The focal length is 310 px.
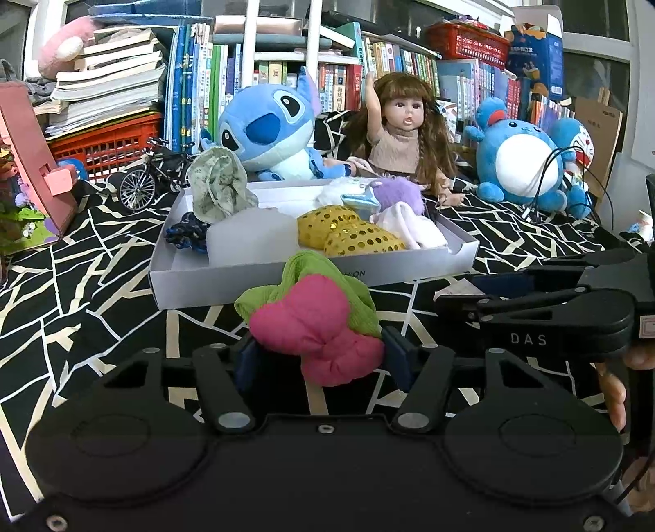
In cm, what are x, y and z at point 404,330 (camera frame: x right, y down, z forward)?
(5.9, 5.4, 22.0)

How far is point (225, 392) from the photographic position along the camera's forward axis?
0.07 meters

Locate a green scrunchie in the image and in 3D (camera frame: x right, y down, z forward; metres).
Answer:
(321,269), at (-0.002, 0.005, 0.141)

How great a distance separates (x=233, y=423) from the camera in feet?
0.18

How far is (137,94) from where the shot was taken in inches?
14.09

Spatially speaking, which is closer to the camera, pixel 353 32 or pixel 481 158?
pixel 353 32

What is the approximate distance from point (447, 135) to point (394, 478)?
1.828ft

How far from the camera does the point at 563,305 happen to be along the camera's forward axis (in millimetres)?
122

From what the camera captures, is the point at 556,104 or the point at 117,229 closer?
the point at 117,229

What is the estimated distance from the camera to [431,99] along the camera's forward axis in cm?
45.4

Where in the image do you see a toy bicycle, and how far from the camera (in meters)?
[152, 176], 0.407 meters

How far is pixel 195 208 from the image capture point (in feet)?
0.89

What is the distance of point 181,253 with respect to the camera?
28.1cm

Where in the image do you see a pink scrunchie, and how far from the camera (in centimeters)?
[317,332], 12.1 centimeters

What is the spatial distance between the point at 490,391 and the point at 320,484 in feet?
0.15

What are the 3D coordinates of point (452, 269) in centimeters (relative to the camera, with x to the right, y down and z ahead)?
(12.5, 1.0, 28.4)

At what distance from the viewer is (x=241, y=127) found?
371 mm

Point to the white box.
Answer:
[254,282]

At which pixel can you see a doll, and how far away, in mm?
(403, 139), 491 mm

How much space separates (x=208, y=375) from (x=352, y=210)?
10.51 inches

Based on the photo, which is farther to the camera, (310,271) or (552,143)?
(552,143)

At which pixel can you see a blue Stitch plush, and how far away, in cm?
(266, 131), 37.7 cm

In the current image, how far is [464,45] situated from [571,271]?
70.3cm
